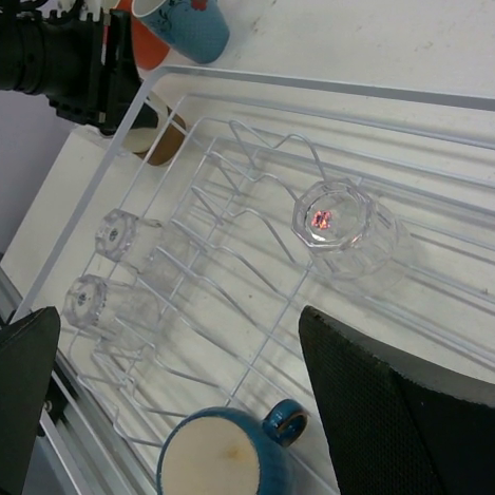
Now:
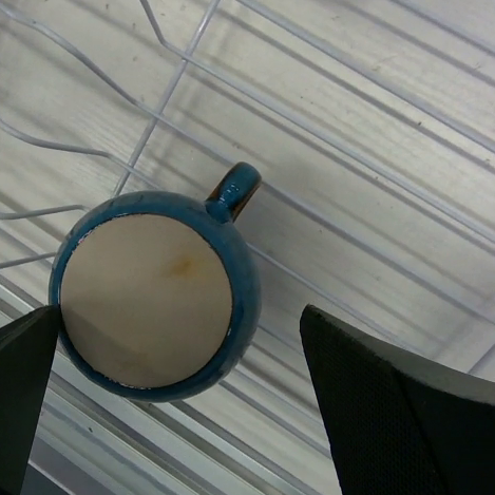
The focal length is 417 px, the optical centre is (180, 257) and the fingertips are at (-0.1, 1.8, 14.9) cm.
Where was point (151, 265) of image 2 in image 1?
[216, 448]
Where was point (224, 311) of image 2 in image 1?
[253, 488]
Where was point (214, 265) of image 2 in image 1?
[252, 455]
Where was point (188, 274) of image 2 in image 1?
[236, 459]
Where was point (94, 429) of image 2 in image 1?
out of view
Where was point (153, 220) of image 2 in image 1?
[222, 421]
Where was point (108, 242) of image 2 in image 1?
[195, 429]
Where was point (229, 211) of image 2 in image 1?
[278, 431]
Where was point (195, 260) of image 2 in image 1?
[241, 450]
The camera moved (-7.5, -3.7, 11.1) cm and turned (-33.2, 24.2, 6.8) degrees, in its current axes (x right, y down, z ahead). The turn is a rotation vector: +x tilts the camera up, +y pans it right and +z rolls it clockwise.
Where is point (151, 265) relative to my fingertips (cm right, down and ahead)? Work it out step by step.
Match in image 1: (216, 448)
Lens distortion: small
Without the rotation = (216, 448) rotated by (33.2, -24.2, -6.8) degrees = (42, 199)
Parallax in x = 42 - 151 = -109 px
Pixels from centre = 42 - 180 = -138 px
Depth = (focal length · move right - pixels from centre · move ahead) / parallax = (417 · (-7.5) - (-138) · 11.1) / (-109) = (-3127.5 - (-1531.8)) / (-109) = -1595.7 / (-109) = 14.6 cm
Right of the camera = (x - centre x) · depth / focal length = (151 - 180) · 14.6 / 417 = -1.0 cm
Down from the camera = (y - centre y) · depth / focal length = (265 - 257) · 14.6 / 417 = 0.3 cm
Offset = (right, down, depth) - fingertips = (-1.0, 0.3, 14.6) - (-0.1, 1.8, 14.9) = (-0.9, -1.5, -0.3) cm
Between the fingers? maybe
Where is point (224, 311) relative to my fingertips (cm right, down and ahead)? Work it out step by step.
Match in image 1: (253, 488)
Lens distortion: small
Without the rotation = (253, 488) rotated by (33.2, -24.2, -6.8) degrees = (82, 226)
Parallax in x = 82 - 224 = -142 px
Pixels from centre = 82 - 180 = -98 px
Depth = (focal length · move right - pixels from centre · move ahead) / parallax = (417 · (-7.5) - (-98) · 11.1) / (-142) = (-3127.5 - (-1087.8)) / (-142) = -2039.7 / (-142) = 14.4 cm
Right of the camera = (x - centre x) · depth / focal length = (224 - 180) · 14.4 / 417 = 1.5 cm
Down from the camera = (y - centre y) · depth / focal length = (311 - 257) · 14.4 / 417 = 1.9 cm
Offset = (right, down, depth) - fingertips = (1.5, 1.9, 14.4) - (-0.1, 1.8, 14.9) = (1.6, 0.1, -0.5) cm
Between the fingers? yes
